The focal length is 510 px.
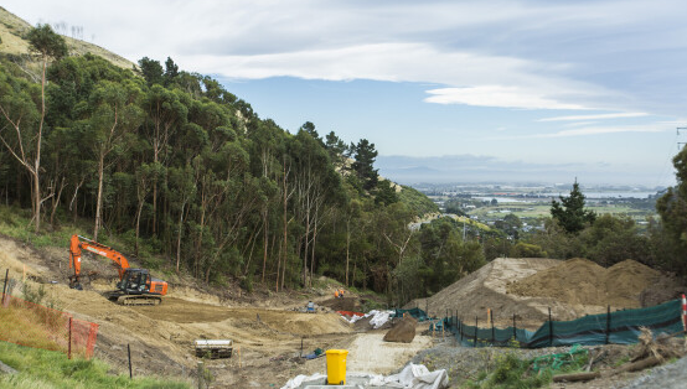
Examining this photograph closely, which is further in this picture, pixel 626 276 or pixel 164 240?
pixel 164 240

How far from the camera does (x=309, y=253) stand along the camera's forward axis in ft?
199

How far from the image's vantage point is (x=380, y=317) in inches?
1392

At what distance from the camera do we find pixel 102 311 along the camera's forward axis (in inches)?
936

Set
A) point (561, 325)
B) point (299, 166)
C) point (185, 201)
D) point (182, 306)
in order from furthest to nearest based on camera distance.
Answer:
point (299, 166)
point (185, 201)
point (182, 306)
point (561, 325)

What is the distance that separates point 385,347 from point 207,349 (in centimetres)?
774

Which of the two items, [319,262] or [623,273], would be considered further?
[319,262]

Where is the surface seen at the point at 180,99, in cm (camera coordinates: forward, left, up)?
(4347, 1376, 801)

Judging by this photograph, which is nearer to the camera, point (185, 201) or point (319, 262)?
point (185, 201)

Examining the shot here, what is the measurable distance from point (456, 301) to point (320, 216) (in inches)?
957

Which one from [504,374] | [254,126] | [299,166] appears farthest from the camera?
[254,126]

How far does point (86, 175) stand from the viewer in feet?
128

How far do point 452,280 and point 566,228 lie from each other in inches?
899

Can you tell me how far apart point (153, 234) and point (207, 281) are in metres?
6.30

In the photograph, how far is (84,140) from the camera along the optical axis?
120 ft

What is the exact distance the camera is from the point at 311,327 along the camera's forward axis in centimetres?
3148

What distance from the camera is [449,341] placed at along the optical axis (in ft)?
74.7

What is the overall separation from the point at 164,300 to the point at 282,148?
21480 mm

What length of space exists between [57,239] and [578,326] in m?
33.5

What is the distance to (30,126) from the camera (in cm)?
3641

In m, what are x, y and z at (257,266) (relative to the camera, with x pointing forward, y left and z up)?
(49.74, 8.34, -7.03)

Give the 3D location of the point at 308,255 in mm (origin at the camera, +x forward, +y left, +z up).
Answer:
(60687, 4177, -7276)

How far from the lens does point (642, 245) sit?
35.9m
